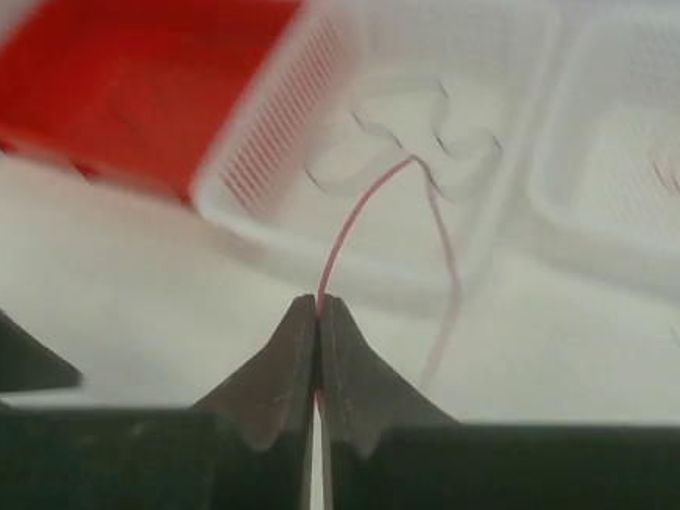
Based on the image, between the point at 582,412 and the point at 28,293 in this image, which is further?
the point at 28,293

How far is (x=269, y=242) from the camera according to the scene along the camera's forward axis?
1.738ft

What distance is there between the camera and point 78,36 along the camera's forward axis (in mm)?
881

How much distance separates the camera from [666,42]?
59.9cm

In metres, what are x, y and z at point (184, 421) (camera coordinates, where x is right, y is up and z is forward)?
(-0.008, -0.009, 0.032)

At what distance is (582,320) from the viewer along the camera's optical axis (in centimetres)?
56.2

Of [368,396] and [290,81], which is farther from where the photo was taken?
[290,81]

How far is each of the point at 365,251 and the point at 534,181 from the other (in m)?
0.19

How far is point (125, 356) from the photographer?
610mm

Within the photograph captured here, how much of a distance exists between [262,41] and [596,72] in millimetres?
428

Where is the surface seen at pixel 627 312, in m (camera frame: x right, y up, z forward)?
(0.263, -0.052, 0.559)

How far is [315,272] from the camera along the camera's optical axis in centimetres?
62.9

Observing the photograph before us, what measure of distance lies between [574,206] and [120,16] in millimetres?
693

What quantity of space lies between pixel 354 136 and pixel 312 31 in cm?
12.9

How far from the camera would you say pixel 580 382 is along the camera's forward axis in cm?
53.1

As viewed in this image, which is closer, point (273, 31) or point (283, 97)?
point (283, 97)

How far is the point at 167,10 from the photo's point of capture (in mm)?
827

